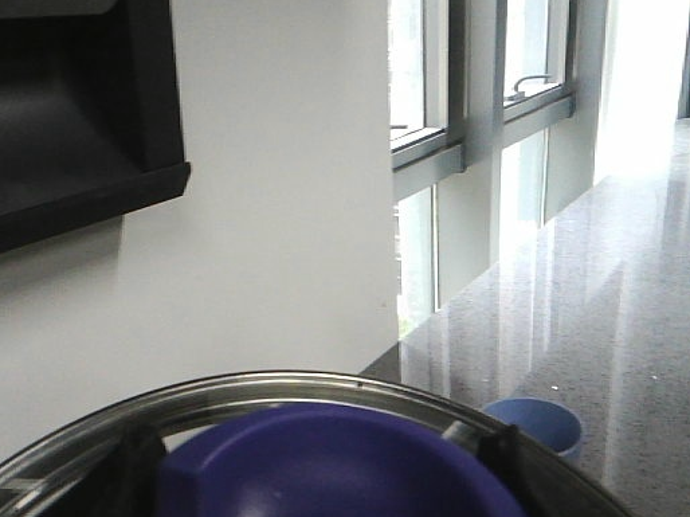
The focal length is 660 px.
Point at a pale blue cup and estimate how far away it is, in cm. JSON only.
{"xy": [551, 423], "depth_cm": 54.5}
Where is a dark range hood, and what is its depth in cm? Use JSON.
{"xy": [36, 129], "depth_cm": 39.4}
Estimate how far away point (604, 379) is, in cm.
77.2
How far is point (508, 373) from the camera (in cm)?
80.0
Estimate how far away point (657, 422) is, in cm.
69.0
